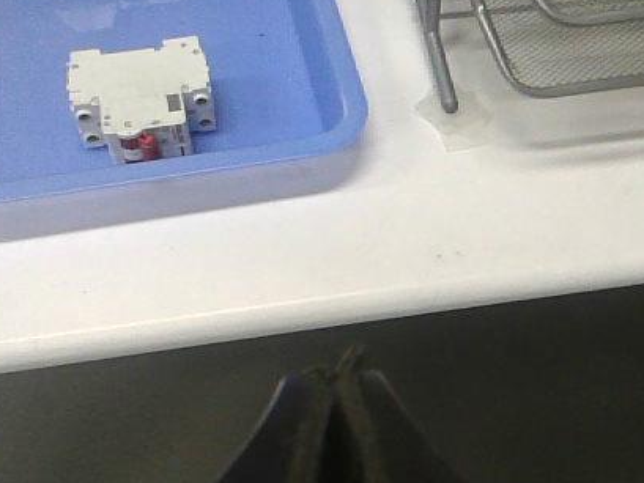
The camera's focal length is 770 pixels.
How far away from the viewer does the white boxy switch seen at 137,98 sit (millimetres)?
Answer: 418 mm
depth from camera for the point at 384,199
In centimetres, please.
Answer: 43.0 cm
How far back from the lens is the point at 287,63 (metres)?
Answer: 0.486 m
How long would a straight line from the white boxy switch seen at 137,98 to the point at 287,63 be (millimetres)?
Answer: 109 mm
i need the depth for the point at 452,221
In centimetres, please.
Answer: 42.2 cm
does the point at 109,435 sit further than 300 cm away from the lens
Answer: Nope
